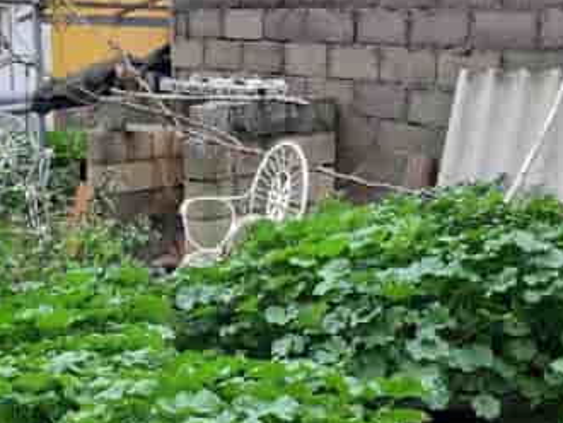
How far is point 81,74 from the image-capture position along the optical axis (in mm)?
7981

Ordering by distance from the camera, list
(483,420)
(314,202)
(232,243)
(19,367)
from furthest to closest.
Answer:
(314,202), (232,243), (483,420), (19,367)

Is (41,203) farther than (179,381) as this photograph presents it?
Yes

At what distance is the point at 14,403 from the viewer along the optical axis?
2.35 m

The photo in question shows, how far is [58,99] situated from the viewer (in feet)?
23.3

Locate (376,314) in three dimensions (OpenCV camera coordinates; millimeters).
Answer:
(314, 344, 3244)

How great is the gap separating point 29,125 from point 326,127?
9.78ft

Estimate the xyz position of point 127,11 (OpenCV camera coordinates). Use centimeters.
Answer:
(-141, -183, 863)

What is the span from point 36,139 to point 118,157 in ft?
5.15

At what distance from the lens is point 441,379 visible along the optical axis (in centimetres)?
312

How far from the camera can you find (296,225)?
4.06 m

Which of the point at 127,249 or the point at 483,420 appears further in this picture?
the point at 127,249

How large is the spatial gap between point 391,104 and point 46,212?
2532 mm

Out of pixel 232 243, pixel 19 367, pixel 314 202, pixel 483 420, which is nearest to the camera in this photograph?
pixel 19 367

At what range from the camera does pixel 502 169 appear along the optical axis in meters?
5.25

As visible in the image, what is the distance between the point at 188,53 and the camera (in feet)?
24.7

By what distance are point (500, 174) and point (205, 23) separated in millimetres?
3030

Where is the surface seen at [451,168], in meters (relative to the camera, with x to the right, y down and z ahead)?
(0.96, -0.25, 5.51)

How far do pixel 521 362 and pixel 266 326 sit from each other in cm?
88

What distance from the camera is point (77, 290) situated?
336 centimetres

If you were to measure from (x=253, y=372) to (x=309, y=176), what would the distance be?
158 inches

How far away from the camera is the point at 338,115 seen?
21.1 ft

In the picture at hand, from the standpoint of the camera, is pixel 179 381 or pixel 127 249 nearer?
pixel 179 381
